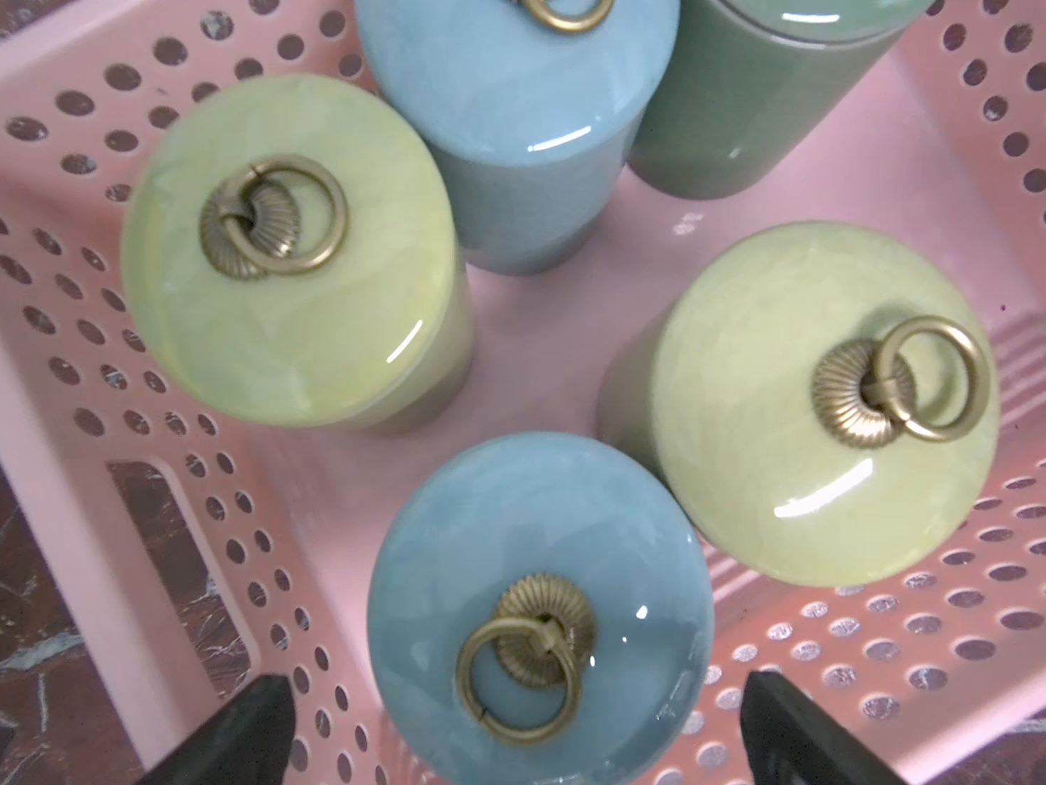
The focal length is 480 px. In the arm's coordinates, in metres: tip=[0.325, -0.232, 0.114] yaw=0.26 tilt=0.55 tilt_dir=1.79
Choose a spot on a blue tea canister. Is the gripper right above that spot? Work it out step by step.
Blue tea canister: pixel (540, 619)
Where the gripper would land: (516, 689)
Error right in the image ≈ 0.005 m
Error up in the image ≈ 0.013 m
Image right, in the arm's axes = (cos(yaw), sin(yaw)) = (cos(0.26), sin(0.26)) = (0.966, 0.257)
Image up, in the arm's axes = (-sin(yaw), cos(yaw)) = (-0.257, 0.966)
Move = error right * image right + error up * image up = 0.005 * (0.966, 0.257) + 0.013 * (-0.257, 0.966) = (0.001, 0.014) m
Goal = tip + move = (0.325, -0.232) + (0.001, 0.014) = (0.326, -0.218) m
Length of the move = sqrt(0.001^2 + 0.014^2) = 0.014 m
Lined up (within 0.02 m)? 0.014 < 0.02, so yes
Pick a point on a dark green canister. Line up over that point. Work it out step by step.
Dark green canister: pixel (756, 88)
Where the gripper would land: (516, 689)
Error right in the image ≈ 0.070 m
Error up in the image ≈ 0.143 m
Image right, in the arm's axes = (cos(yaw), sin(yaw)) = (cos(0.26), sin(0.26)) = (0.966, 0.257)
Image up, in the arm's axes = (-sin(yaw), cos(yaw)) = (-0.257, 0.966)
Move = error right * image right + error up * image up = 0.070 * (0.966, 0.257) + 0.143 * (-0.257, 0.966) = (0.031, 0.156) m
Goal = tip + move = (0.325, -0.232) + (0.031, 0.156) = (0.356, -0.076) m
Length of the move = sqrt(0.031^2 + 0.156^2) = 0.159 m
Already lined up (within 0.02 m)? 0.159 >= 0.02, so no
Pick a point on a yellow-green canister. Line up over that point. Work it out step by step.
Yellow-green canister: pixel (824, 405)
Where the gripper would land: (516, 689)
Error right in the image ≈ 0.065 m
Error up in the image ≈ 0.054 m
Image right, in the arm's axes = (cos(yaw), sin(yaw)) = (cos(0.26), sin(0.26)) = (0.966, 0.257)
Image up, in the arm's axes = (-sin(yaw), cos(yaw)) = (-0.257, 0.966)
Move = error right * image right + error up * image up = 0.065 * (0.966, 0.257) + 0.054 * (-0.257, 0.966) = (0.049, 0.069) m
Goal = tip + move = (0.325, -0.232) + (0.049, 0.069) = (0.374, -0.163) m
Length of the move = sqrt(0.049^2 + 0.069^2) = 0.085 m
Already lined up (within 0.02 m)? 0.085 >= 0.02, so no
